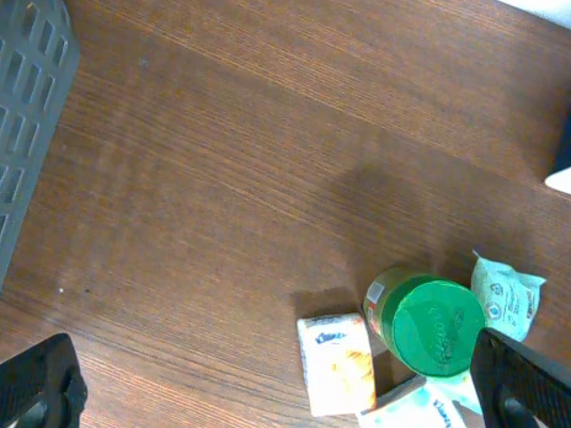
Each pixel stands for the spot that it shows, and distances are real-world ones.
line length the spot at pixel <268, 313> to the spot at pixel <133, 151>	7 inches
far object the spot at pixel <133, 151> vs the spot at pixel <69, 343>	the spot at pixel <133, 151>
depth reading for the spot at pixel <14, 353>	13 inches
